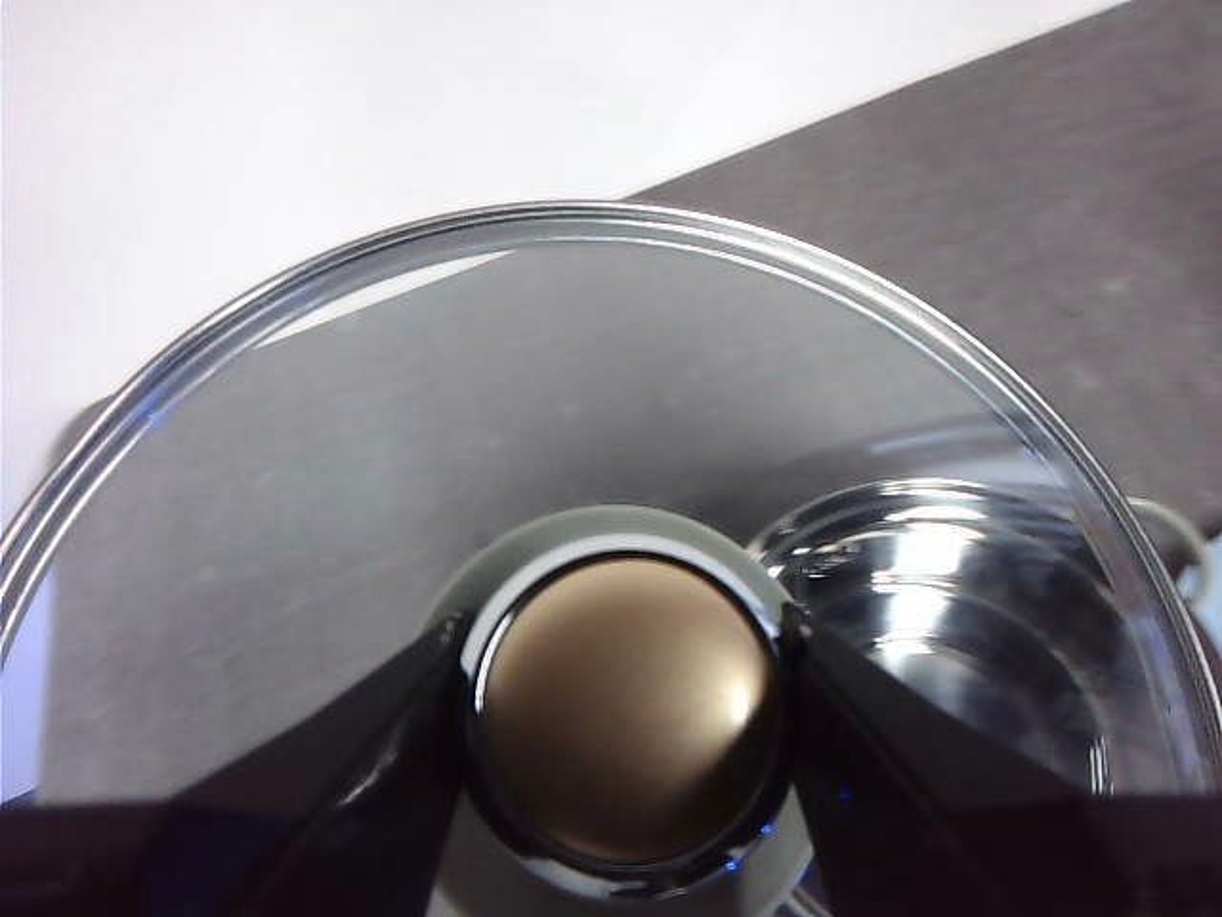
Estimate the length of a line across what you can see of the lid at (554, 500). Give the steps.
True size ≈ 18.7 cm
Edges: (26, 504), (1117, 496)
Size in the image = √((1117 - 26)² + (504 - 496)²) = 1091 px
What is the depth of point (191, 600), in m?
0.66
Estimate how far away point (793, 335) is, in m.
0.68
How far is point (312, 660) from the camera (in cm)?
61.5
